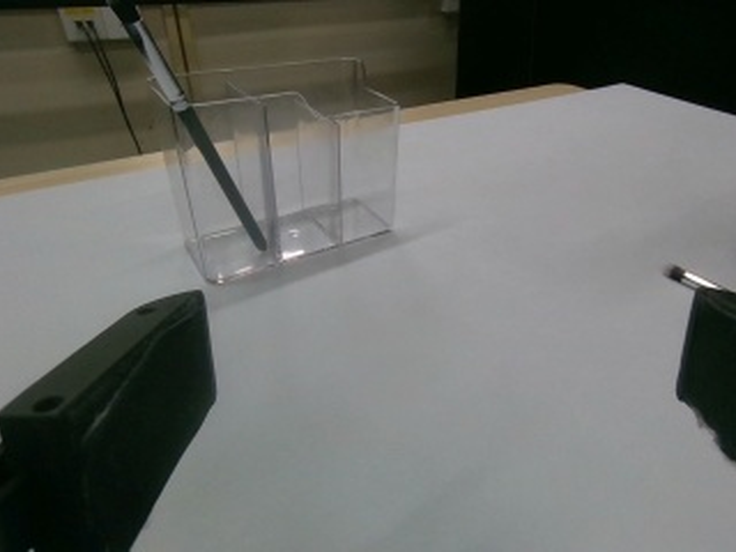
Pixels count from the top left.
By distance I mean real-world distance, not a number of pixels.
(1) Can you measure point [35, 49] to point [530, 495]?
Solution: 145.0 cm.
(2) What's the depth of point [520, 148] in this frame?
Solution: 47.3 cm.
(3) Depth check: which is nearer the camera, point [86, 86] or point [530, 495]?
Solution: Point [530, 495].
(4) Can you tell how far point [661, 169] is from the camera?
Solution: 43.4 cm.
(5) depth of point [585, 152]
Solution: 46.3 cm.
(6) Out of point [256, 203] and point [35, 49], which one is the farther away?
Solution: Point [35, 49].
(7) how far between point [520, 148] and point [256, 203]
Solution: 29.9 cm.
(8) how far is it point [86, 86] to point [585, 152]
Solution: 128.3 cm.
